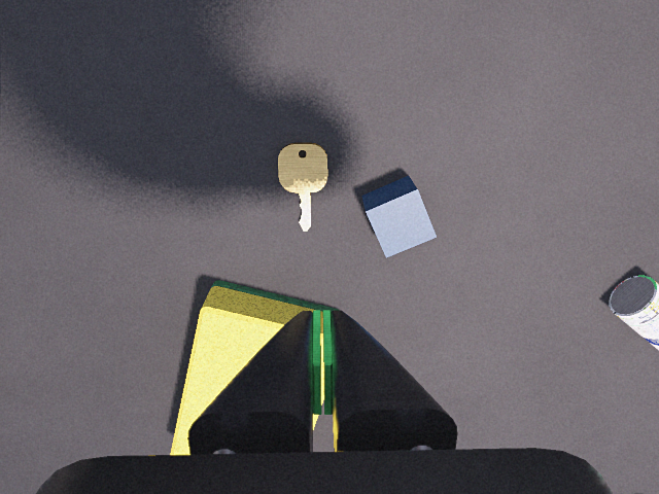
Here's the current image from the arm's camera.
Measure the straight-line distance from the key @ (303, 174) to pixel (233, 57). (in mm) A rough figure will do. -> 62
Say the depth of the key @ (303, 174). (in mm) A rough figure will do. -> 239
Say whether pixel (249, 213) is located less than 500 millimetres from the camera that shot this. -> yes
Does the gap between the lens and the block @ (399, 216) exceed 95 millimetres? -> yes
